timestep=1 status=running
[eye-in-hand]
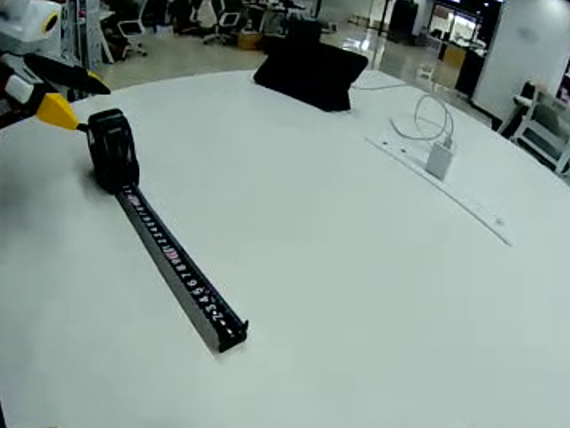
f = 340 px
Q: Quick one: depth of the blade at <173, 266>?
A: 26.9 centimetres.
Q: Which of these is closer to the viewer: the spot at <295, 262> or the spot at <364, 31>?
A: The spot at <295, 262>.
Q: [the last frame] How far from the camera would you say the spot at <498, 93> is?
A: 420.2 centimetres.
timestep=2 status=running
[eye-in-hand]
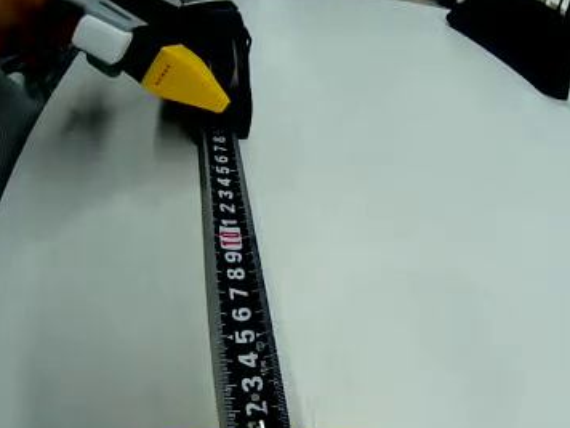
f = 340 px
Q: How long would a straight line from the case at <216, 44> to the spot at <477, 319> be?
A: 20.8 centimetres.
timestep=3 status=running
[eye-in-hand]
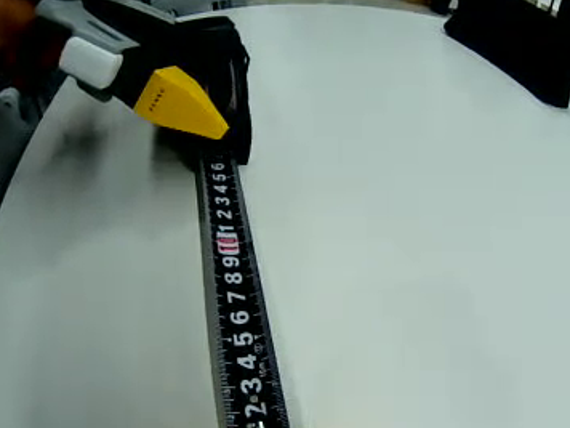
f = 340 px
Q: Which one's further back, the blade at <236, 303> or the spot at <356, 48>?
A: The spot at <356, 48>.
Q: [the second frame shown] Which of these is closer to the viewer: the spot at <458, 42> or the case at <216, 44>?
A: The case at <216, 44>.
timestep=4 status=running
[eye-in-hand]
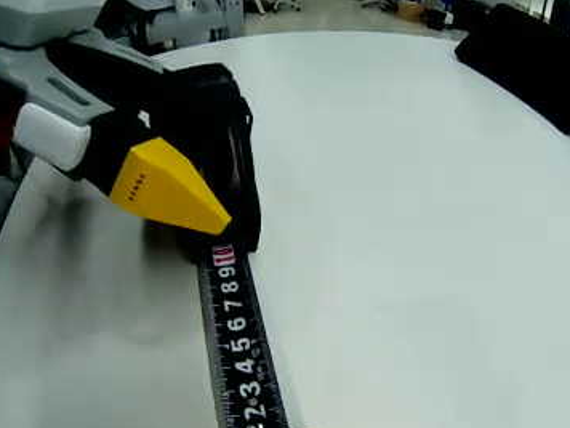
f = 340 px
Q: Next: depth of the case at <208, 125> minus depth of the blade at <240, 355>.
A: 2.2 centimetres.
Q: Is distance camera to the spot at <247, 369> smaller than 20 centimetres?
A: Yep.
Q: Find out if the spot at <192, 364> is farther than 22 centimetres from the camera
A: Nope.
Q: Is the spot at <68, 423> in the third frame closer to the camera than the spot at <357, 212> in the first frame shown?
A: Yep.
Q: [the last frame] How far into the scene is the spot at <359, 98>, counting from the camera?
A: 31.0 centimetres.
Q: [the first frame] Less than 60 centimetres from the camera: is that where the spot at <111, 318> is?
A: Yep.
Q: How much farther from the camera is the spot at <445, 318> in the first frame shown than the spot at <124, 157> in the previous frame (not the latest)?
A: 6.7 centimetres.
